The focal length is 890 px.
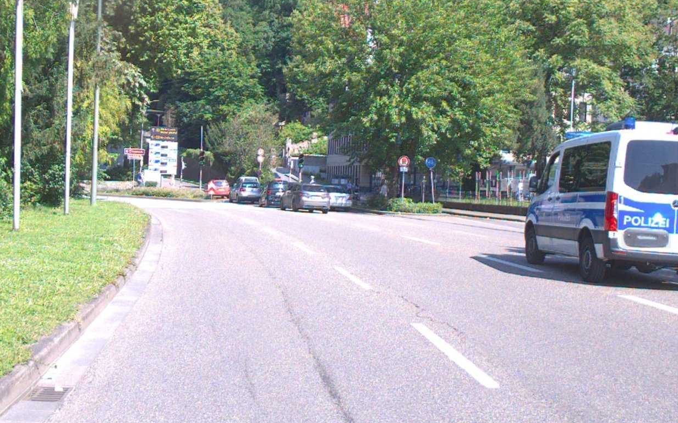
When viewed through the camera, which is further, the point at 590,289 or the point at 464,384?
the point at 590,289

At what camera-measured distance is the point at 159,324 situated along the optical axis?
919 cm

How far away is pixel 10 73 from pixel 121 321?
41.5ft

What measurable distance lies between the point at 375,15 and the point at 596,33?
26548 millimetres

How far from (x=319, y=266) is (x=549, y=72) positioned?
168 feet

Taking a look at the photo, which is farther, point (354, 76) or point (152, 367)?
point (354, 76)

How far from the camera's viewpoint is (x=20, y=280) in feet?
34.0

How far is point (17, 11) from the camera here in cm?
1993

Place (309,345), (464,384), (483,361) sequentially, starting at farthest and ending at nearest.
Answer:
1. (309,345)
2. (483,361)
3. (464,384)

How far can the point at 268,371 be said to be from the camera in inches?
282

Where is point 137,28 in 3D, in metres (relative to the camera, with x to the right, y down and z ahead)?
(-17.94, -15.53, 77.56)

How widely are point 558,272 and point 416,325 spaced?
6.83 m

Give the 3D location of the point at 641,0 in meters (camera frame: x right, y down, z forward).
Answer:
(22.19, -14.84, 66.84)

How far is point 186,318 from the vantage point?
978 cm

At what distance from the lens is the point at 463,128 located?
165ft

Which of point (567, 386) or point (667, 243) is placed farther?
point (667, 243)

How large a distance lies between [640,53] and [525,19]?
11.3m

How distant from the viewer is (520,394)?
21.8 ft

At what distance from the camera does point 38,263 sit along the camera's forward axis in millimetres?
12916

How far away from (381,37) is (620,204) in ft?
111

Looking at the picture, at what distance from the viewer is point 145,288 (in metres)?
12.1

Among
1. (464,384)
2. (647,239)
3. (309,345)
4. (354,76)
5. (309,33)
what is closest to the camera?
(464,384)

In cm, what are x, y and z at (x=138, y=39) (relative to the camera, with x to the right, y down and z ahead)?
(-1792, -1471, 7802)
